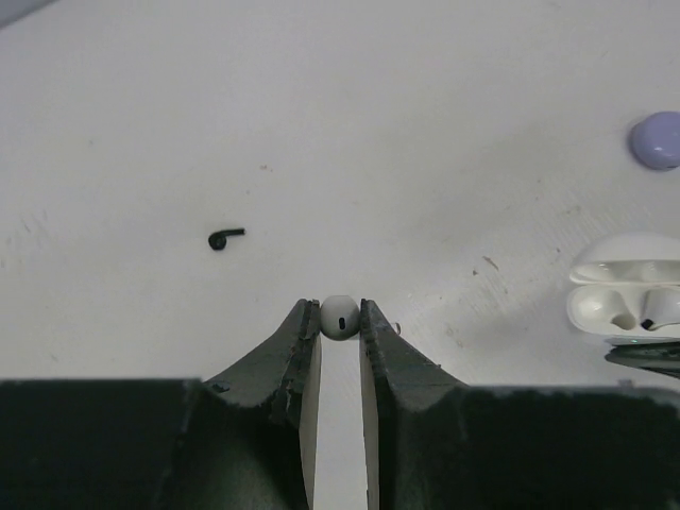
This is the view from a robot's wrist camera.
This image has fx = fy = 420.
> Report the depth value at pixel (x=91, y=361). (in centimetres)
35.4 centimetres.
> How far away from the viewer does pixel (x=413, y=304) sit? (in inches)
13.6 inches.
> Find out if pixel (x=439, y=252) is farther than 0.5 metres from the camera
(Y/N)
N.
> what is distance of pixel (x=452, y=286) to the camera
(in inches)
13.6 inches.
